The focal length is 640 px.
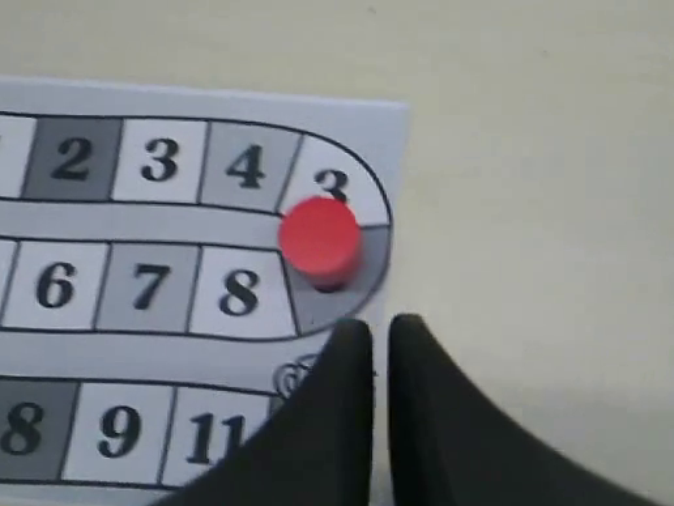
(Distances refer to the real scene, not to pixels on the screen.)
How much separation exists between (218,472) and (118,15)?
1.123 ft

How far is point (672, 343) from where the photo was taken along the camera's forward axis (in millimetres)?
299

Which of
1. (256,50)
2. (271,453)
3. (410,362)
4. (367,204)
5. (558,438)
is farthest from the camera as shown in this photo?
(256,50)

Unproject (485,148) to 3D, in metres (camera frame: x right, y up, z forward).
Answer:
(0.076, 0.053, 0.324)

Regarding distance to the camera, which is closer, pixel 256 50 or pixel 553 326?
pixel 553 326

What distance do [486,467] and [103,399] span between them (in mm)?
281

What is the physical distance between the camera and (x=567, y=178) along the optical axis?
12.50 inches

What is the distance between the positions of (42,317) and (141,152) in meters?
0.095

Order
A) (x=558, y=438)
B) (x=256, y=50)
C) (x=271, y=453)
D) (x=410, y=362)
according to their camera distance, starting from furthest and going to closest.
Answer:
(x=256, y=50) → (x=558, y=438) → (x=410, y=362) → (x=271, y=453)

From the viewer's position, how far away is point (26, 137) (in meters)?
0.344

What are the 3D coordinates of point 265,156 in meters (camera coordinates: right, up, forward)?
(-0.037, 0.050, 0.331)

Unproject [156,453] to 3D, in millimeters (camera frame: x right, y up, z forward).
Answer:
(-83, -92, 308)

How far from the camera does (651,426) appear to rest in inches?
11.54

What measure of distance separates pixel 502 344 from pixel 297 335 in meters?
0.097

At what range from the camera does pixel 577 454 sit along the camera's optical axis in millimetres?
293

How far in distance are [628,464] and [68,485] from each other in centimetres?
25.3

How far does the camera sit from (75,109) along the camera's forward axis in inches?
13.58

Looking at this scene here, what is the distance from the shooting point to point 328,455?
72 millimetres

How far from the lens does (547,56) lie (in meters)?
0.331

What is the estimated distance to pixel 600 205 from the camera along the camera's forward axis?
314 millimetres

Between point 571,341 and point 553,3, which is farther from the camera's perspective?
point 553,3

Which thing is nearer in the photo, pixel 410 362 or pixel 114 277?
pixel 410 362

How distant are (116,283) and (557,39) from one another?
25.9cm
